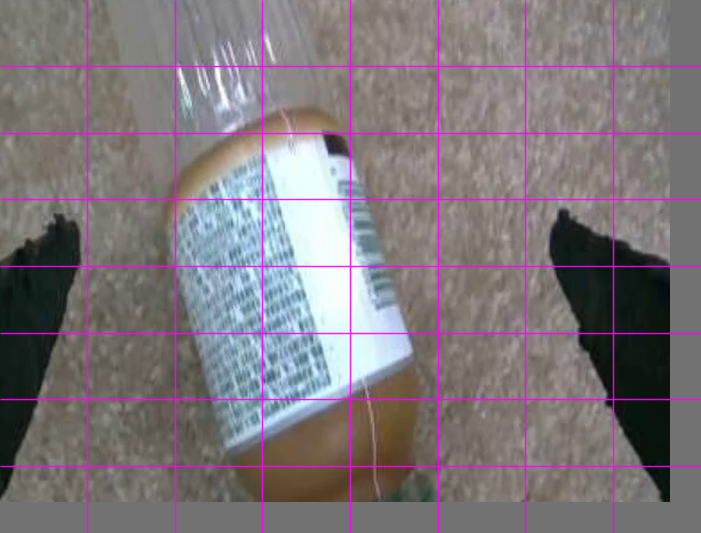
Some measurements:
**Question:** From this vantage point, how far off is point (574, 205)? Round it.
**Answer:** 23 centimetres.

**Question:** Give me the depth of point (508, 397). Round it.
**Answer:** Estimated at 20 centimetres.

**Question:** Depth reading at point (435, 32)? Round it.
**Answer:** Close to 23 centimetres.

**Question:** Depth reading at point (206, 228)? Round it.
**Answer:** Looks like 13 centimetres.

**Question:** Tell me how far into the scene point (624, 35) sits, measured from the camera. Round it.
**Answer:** Estimated at 26 centimetres.

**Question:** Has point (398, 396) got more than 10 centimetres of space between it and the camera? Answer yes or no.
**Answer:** Yes

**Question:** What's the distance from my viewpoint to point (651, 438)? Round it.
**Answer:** Close to 10 centimetres.

